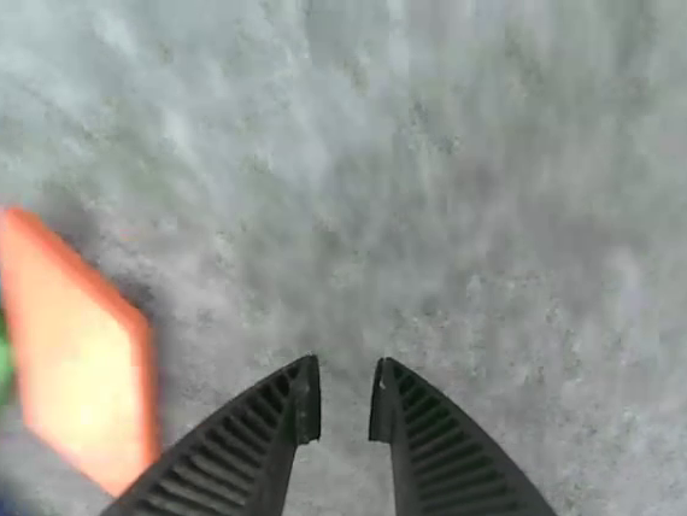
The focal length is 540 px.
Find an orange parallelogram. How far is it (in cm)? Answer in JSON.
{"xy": [80, 350], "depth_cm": 11.4}
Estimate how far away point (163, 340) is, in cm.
12.5
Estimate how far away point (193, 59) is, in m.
0.111
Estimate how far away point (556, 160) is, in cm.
11.9
